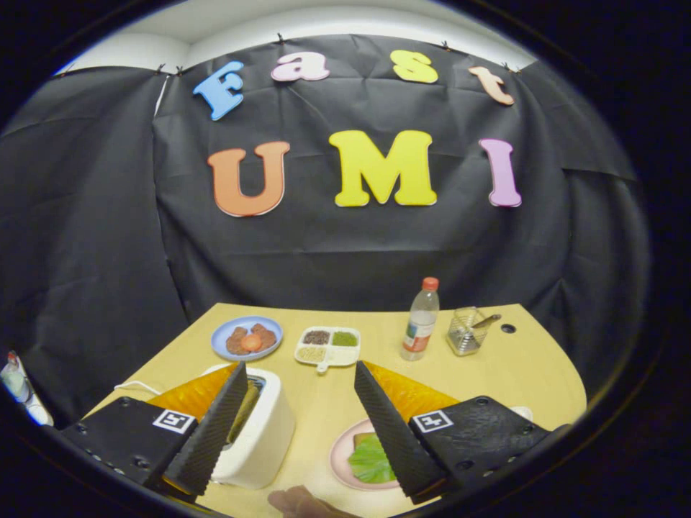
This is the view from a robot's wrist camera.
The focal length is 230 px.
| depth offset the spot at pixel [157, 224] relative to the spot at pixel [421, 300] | 23.8 centimetres |
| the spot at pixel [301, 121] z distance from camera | 69.5 centimetres |
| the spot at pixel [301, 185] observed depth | 76.7 centimetres |
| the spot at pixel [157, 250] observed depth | 70.5 centimetres |
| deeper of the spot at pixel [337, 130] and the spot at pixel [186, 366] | the spot at pixel [337, 130] |
